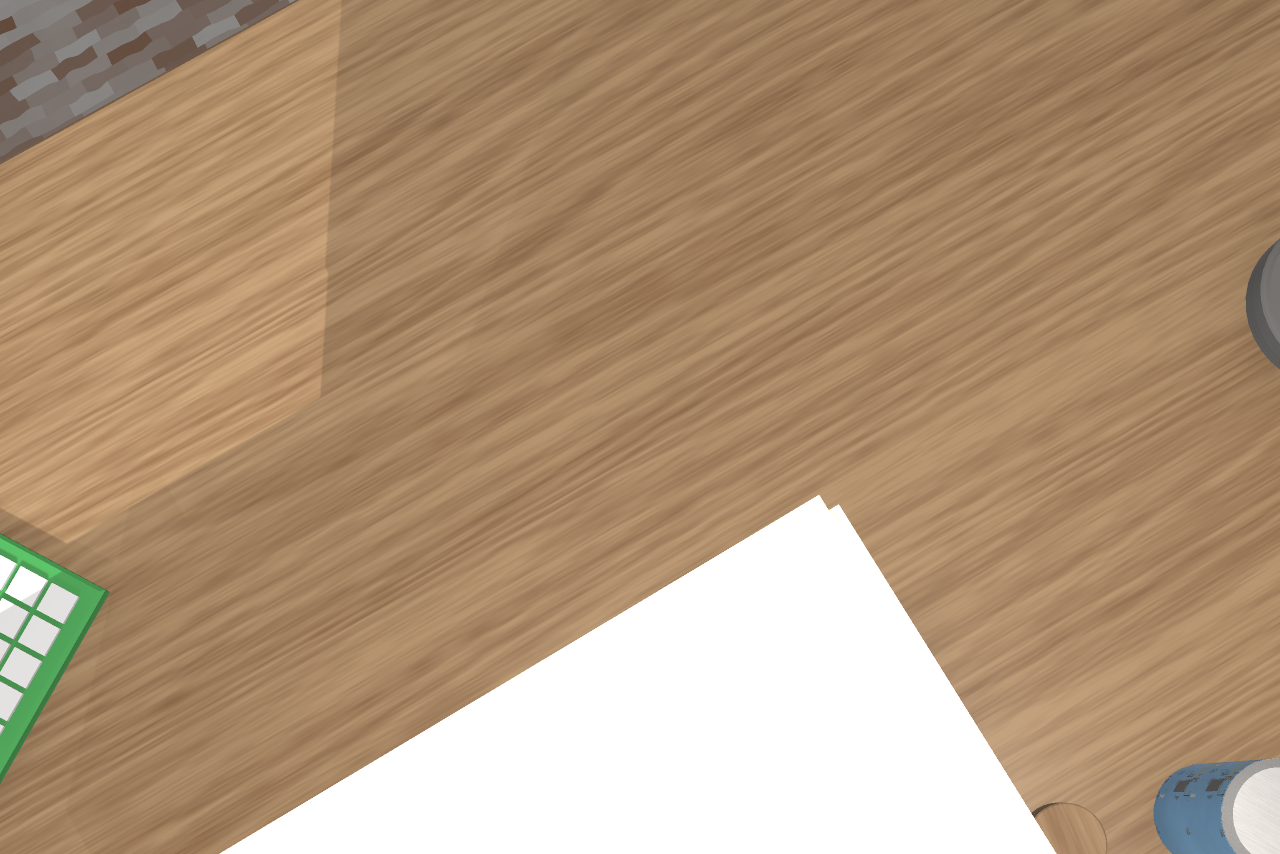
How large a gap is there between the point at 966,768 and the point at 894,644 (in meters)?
0.040

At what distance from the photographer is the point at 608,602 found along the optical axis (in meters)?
1.095

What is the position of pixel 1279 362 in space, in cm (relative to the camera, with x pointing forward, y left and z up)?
(110.8, -34.5, 3.5)

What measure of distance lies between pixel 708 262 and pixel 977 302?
14.9 centimetres

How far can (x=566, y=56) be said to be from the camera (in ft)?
3.773

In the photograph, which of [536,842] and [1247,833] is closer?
[536,842]

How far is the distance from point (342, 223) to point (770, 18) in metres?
0.266

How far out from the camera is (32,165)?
113.7 cm

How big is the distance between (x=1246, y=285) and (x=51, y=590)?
2.181 ft

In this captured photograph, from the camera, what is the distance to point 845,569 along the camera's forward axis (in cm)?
58.9

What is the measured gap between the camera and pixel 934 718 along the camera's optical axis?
58.2 cm

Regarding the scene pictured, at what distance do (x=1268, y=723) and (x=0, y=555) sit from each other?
675mm

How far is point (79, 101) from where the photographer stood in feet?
5.897

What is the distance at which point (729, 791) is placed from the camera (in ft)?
1.896

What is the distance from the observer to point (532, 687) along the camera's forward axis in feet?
1.911

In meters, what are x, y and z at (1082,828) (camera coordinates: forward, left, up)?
(1.054, -0.227, -0.206)

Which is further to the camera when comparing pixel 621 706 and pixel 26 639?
pixel 26 639

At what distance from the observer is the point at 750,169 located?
1.139 metres

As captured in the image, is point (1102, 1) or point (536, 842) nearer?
point (536, 842)

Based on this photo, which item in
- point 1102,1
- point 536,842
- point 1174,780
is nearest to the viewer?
point 536,842

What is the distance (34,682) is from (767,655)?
605 millimetres

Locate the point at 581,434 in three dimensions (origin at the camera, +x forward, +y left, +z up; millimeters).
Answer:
(1111, 32, -4)

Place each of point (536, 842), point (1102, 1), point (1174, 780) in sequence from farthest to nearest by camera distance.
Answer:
point (1102, 1) > point (1174, 780) > point (536, 842)
